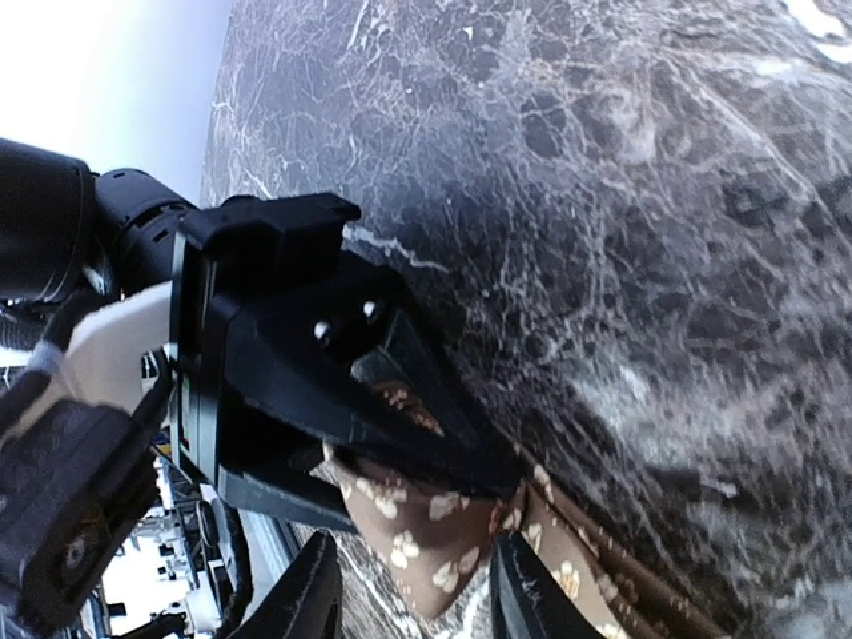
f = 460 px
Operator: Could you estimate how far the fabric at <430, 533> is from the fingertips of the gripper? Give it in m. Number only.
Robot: 0.011
